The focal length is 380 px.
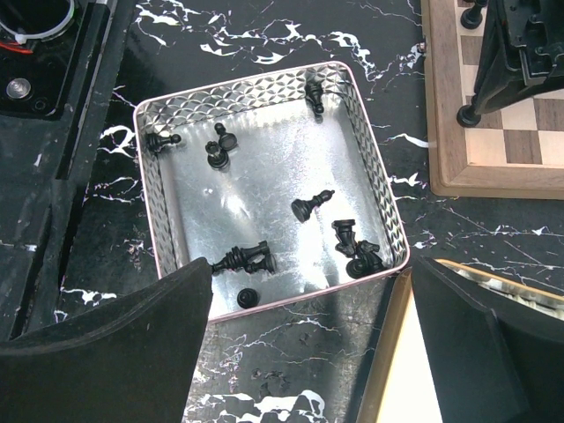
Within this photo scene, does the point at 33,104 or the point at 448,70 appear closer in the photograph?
the point at 448,70

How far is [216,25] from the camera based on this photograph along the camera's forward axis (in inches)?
14.70

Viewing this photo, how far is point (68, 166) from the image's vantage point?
347mm

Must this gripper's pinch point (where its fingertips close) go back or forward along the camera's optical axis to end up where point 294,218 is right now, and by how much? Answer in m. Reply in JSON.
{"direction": "forward", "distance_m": 0.167}

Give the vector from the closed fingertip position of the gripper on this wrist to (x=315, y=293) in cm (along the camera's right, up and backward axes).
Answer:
(1.1, -3.5, -10.6)

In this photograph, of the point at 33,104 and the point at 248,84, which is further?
the point at 33,104

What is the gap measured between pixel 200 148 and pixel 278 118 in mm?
73

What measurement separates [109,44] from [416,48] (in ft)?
0.968

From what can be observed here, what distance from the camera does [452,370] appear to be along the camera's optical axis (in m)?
0.101

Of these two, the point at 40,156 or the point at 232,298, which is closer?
the point at 232,298

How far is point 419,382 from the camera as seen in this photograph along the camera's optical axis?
0.279 m

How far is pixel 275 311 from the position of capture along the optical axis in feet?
0.987

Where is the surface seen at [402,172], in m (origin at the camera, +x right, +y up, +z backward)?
(0.105, 0.034, -0.325)

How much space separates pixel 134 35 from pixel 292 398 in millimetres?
351

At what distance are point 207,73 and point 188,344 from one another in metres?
0.295

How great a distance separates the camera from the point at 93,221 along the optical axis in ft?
1.078

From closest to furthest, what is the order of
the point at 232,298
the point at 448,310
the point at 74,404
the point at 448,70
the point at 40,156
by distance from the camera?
1. the point at 74,404
2. the point at 448,310
3. the point at 232,298
4. the point at 448,70
5. the point at 40,156

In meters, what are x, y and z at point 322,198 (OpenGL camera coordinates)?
(0.033, 0.010, -0.311)

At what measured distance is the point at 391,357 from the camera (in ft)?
0.779

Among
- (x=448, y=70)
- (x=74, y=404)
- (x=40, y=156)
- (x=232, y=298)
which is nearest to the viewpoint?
(x=74, y=404)

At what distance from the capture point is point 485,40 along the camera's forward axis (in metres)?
0.245

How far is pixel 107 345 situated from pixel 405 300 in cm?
20.9

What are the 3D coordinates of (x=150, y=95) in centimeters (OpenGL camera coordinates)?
(-11.8, 10.5, -35.7)

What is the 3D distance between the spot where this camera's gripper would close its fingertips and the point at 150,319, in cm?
6.9

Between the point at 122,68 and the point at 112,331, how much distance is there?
0.344 meters

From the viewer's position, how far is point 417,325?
0.948ft

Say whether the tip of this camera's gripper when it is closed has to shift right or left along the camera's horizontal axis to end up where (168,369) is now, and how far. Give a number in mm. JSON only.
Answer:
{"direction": "left", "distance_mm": 43}
